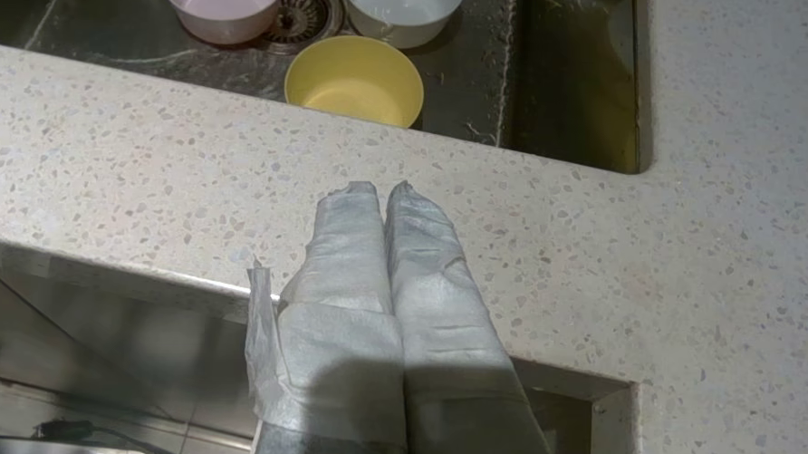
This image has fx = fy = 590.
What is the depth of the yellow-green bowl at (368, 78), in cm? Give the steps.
True size ≈ 12.3 cm
Edge pixels: (292, 63), (423, 90)
Size in pixels = sqrt((423 - 292)^2 + (90 - 63)^2) = 134 px
Depth = focal length * true size / size in pixels = 590 * 12.3 / 134 = 54.2 cm
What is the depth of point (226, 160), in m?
0.264
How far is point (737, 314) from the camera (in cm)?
24.2
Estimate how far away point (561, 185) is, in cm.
26.6
